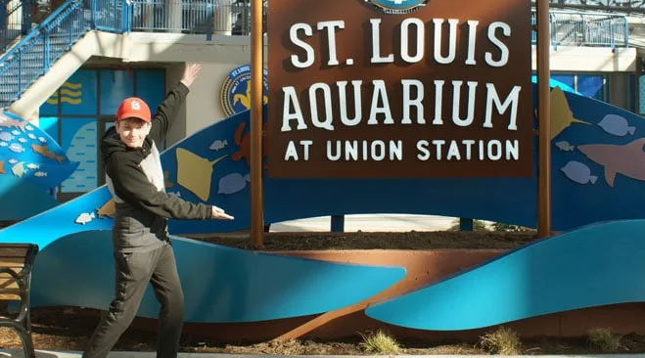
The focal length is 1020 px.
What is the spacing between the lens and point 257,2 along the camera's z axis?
8.21 metres

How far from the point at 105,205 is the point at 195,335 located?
6.79 feet

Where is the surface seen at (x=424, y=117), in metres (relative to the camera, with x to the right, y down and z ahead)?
(0.83, -0.50, 8.26)

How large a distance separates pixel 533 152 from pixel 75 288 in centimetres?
391

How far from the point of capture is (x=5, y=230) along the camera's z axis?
29.6ft

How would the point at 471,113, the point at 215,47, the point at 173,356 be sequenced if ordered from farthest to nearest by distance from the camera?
1. the point at 215,47
2. the point at 471,113
3. the point at 173,356

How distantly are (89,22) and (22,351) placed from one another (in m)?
19.0

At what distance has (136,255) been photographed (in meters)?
6.08

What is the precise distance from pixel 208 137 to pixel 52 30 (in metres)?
16.1

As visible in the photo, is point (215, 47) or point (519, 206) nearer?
point (519, 206)

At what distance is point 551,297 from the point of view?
280 inches

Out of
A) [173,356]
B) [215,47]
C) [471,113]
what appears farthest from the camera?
[215,47]

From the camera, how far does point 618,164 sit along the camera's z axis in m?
8.86

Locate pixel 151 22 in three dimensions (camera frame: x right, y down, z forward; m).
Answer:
(-4.38, -4.02, 26.19)

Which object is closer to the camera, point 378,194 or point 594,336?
point 594,336

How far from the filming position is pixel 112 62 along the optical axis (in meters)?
26.5

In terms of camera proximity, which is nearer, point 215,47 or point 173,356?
point 173,356

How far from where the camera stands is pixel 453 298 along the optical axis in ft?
22.9

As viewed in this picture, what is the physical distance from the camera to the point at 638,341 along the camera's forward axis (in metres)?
7.31

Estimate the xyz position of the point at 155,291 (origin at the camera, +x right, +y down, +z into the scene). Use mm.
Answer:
(-1020, 688, 6280)

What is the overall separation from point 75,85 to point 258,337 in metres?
22.1

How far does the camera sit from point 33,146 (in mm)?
15536

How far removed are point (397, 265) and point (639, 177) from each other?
2.62 meters
